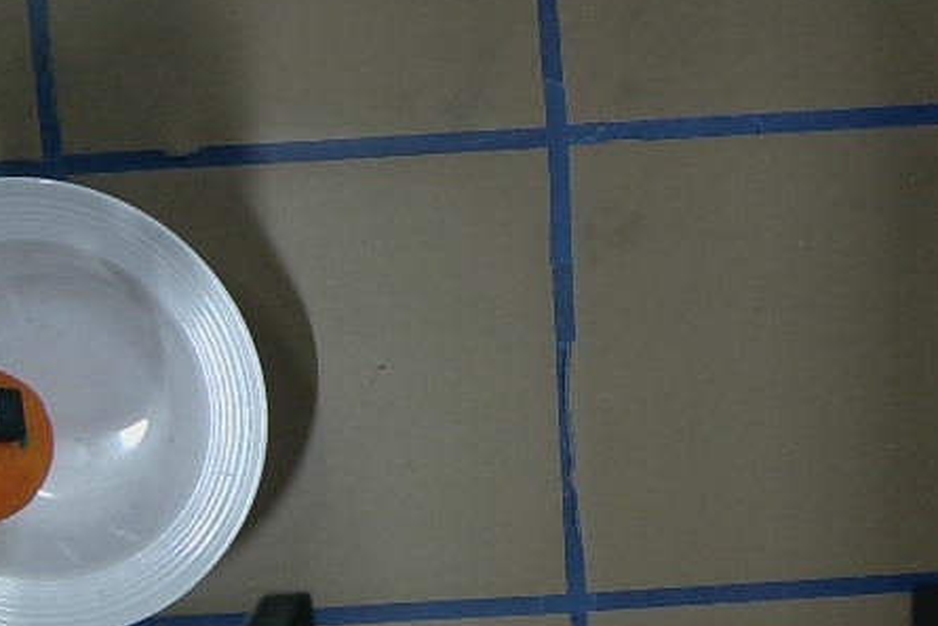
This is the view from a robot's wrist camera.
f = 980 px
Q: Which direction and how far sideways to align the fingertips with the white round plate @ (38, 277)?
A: Just about 0.251 meters to the left.
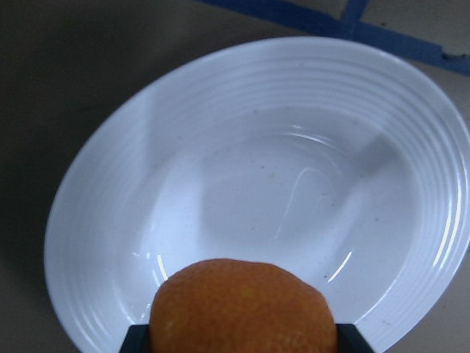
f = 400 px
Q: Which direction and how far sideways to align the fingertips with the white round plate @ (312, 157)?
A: Just about 0.040 meters to the right.
